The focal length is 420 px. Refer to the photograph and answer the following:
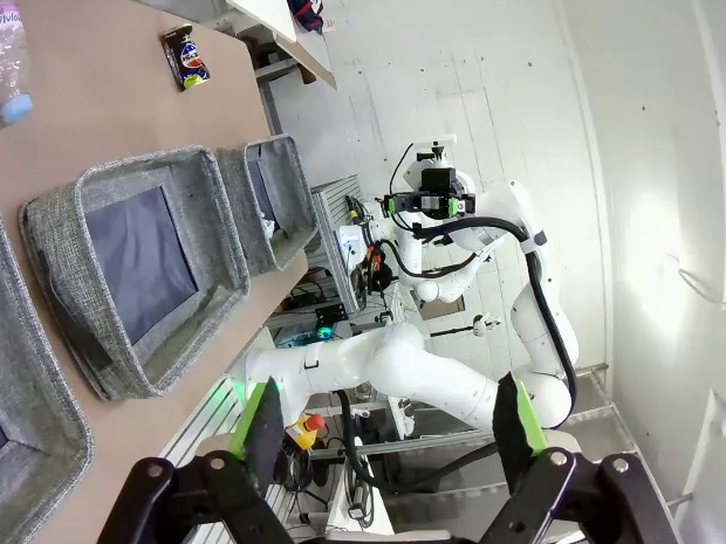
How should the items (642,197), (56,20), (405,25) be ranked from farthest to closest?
(405,25)
(642,197)
(56,20)

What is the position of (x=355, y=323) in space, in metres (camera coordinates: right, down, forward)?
(-0.047, 0.320, 2.636)

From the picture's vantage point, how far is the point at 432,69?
3.15 metres

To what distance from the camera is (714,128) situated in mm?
1419

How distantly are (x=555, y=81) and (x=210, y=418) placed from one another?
3.43 meters

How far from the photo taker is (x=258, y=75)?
2.85 m

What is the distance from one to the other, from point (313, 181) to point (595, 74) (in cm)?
246.7

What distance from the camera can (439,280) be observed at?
191.0 cm

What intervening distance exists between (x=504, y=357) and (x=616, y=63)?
2652 mm

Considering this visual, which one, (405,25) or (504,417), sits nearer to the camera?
(504,417)

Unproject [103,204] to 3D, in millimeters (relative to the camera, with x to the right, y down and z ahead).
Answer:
(-293, -78, 415)

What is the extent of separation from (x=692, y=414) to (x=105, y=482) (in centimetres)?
293.5

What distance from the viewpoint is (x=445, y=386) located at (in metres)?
0.79

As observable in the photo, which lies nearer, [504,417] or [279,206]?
[504,417]

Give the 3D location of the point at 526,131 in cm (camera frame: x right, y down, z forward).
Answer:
(132.2, -114.4, 315.4)

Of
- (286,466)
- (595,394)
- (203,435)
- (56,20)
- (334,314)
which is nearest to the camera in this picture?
(56,20)

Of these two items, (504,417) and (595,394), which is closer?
(504,417)

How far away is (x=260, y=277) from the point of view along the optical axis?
2.619ft

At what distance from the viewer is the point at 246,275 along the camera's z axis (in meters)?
0.59

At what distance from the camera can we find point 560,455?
0.302 feet

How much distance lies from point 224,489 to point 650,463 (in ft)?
12.20

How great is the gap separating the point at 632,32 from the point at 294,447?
2.74 metres

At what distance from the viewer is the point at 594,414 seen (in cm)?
321.9
